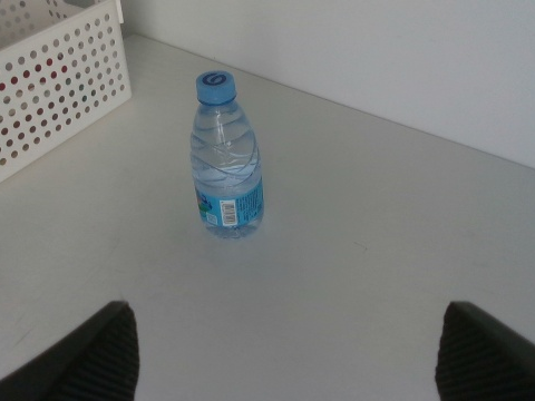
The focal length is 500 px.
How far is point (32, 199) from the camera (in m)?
0.551
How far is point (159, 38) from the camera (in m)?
0.830
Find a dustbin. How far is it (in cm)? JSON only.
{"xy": [18, 100], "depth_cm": 54.7}
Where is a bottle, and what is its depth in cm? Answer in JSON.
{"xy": [227, 156], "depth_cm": 43.2}
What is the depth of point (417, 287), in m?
0.445
